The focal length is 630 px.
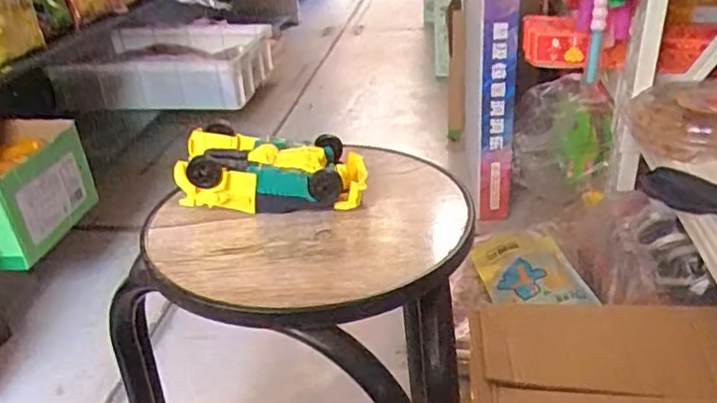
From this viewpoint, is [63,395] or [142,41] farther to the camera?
[142,41]

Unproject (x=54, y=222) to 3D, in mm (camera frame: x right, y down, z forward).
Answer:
(-538, 39, 1144)

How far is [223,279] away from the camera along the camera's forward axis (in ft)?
1.58

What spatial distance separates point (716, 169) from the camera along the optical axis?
2.441ft

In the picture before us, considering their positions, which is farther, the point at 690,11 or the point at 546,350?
the point at 690,11

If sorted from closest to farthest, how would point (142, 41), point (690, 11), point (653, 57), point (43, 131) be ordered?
point (653, 57) → point (690, 11) → point (43, 131) → point (142, 41)

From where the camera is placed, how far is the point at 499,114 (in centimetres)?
122.1

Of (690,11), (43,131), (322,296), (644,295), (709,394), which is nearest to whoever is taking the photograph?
(322,296)

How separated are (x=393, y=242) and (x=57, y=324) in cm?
86.6

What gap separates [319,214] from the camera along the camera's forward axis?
54.2 centimetres

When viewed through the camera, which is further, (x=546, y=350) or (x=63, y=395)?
(x=63, y=395)

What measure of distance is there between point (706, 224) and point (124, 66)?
1.55m

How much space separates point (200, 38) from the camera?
6.956 ft

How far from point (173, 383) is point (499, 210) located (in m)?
0.74

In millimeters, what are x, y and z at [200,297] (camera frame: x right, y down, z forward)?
(-112, 69, 451)

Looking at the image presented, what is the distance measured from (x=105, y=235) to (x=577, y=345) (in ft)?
3.59

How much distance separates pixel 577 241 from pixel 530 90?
0.37m

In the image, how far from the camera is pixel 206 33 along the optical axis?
2114 mm

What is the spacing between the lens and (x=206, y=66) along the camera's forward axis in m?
1.68

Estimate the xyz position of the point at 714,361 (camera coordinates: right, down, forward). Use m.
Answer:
(0.356, 0.160, 0.606)

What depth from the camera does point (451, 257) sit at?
0.48m

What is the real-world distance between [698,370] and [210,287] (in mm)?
480

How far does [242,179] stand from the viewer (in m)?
0.52
